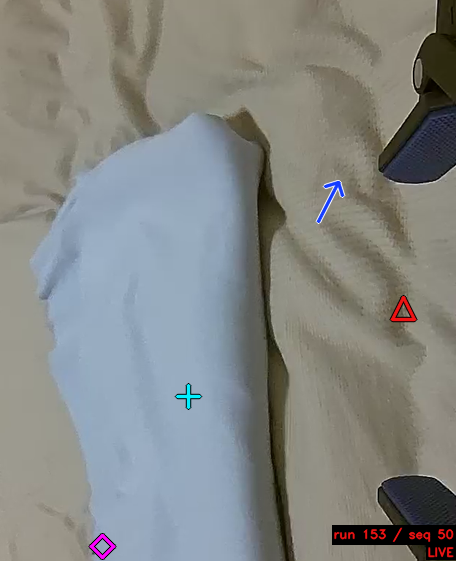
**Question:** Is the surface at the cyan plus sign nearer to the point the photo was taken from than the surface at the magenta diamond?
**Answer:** yes

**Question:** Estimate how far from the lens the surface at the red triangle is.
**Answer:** roughly 8.0 inches

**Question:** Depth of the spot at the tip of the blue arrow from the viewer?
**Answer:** roughly 8.7 inches

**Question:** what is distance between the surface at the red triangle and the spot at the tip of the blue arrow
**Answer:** roughly 2.3 inches

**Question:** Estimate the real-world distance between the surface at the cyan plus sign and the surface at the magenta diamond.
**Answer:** roughly 8.5 inches

